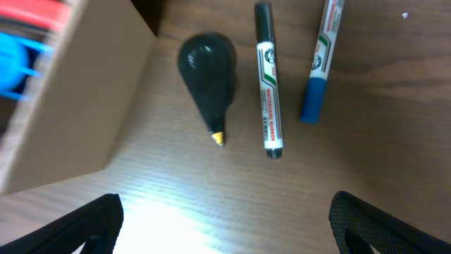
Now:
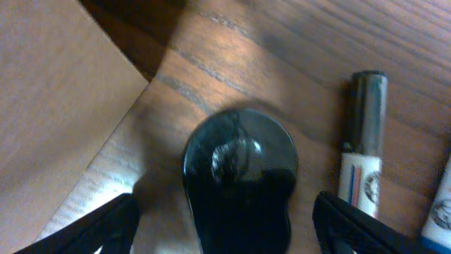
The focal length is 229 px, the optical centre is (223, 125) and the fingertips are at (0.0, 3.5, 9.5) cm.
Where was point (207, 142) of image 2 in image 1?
[184, 52]
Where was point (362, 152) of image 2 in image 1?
[261, 41]
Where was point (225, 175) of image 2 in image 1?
[196, 64]
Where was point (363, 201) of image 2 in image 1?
[265, 63]
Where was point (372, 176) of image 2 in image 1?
[268, 51]
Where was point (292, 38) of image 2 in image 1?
out of view
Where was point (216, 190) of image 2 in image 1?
[194, 71]
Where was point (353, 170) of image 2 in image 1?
[259, 51]
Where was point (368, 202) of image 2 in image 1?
[267, 63]
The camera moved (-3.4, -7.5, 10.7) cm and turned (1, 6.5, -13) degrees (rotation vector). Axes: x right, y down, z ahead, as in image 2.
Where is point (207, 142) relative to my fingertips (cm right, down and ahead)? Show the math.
Same point in image 1: (184, 52)
Lens distortion: small
Corrected for the turn = (184, 52) rotated by (-1, -6.5, 13) degrees = (175, 45)
Parallax in y = 45 - 142 = -97 px
Pixels from centre = 45 - 125 = -80 px
Depth = (focal length * move down - pixels from centre * move ahead) / parallax = (229 * (-7.5) - (-80) * 10.7) / (-97) = (-1717.5 - (-856)) / (-97) = -861.5 / (-97) = 8.9 cm
Right of the camera = (x - centre x) * depth / focal length = (207 - 223) * 8.9 / 229 = -0.6 cm
Down from the camera = (y - centre y) * depth / focal length = (142 - 125) * 8.9 / 229 = 0.7 cm
From the fingertips = (right, down, depth) - fingertips = (-0.6, 0.7, 8.9) - (0.0, 3.5, 9.5) = (-0.6, -2.8, -0.6) cm
Between the fingers? no
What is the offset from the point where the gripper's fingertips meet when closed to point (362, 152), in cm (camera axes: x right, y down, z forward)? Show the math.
Same point in image 1: (261, 41)
Lens distortion: small
Corrected for the turn = (261, 41) rotated by (-1, -6.5, 13) degrees = (252, 54)
Parallax in x = 252 - 362 = -110 px
Pixels from centre = 252 - 223 = 29 px
Depth = (focal length * move right - pixels from centre * move ahead) / parallax = (229 * (-3.4) - 29 * 10.7) / (-110) = (-778.6 - 310.3) / (-110) = -1088.9 / (-110) = 9.9 cm
Right of the camera = (x - centre x) * depth / focal length = (362 - 223) * 9.9 / 229 = 6.0 cm
Down from the camera = (y - centre y) * depth / focal length = (152 - 125) * 9.9 / 229 = 1.2 cm
From the fingertips = (right, down, depth) - fingertips = (6.0, 1.2, 9.9) - (0.0, 3.5, 9.5) = (6.0, -2.3, 0.4) cm
Between the fingers? no
